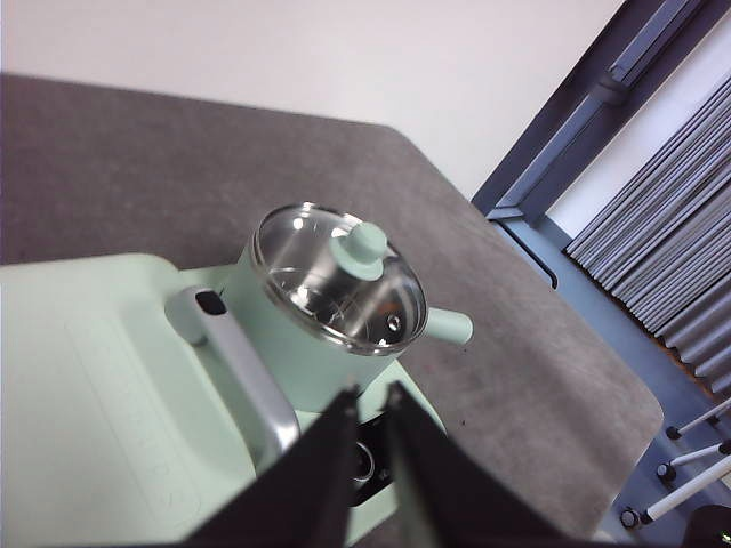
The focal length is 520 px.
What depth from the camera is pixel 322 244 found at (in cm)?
43.6

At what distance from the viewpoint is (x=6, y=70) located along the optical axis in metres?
0.597

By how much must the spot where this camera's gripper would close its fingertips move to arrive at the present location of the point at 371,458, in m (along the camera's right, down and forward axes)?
(-0.003, 0.110, 0.270)

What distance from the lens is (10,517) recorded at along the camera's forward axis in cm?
24.5

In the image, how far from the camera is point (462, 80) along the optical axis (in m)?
1.195

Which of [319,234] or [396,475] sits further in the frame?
[319,234]

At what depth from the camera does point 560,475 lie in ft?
2.029

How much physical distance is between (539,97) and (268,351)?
4.516ft

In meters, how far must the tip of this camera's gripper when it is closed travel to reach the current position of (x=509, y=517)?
0.055

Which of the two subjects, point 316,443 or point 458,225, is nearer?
point 316,443

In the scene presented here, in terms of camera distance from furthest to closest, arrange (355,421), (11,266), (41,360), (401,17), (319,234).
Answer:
(401,17), (319,234), (11,266), (41,360), (355,421)

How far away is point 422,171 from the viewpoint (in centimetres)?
106.6

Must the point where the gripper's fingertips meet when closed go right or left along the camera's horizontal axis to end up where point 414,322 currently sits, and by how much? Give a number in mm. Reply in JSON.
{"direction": "right", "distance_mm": 31}

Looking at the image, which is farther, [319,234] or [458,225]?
[458,225]

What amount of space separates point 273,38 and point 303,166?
0.638 feet

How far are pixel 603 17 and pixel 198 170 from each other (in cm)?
122.1

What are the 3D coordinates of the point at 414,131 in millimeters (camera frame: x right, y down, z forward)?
(95, -340, 1235)

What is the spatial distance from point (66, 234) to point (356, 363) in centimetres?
30.7

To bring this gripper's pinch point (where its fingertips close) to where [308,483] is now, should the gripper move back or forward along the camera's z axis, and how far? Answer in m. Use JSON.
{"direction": "back", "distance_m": 0.044}

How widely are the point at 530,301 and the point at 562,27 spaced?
2.574 ft

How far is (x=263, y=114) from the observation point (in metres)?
0.862

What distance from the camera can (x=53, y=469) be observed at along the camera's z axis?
0.268m

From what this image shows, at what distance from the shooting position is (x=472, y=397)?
633 millimetres

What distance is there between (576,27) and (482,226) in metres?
0.685

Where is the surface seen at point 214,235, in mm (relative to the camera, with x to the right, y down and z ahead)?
(-182, -44, 590)

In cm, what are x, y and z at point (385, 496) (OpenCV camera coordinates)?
(0.9, 16.9, 39.6)

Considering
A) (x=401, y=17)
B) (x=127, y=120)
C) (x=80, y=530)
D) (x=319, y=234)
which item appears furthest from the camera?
(x=401, y=17)
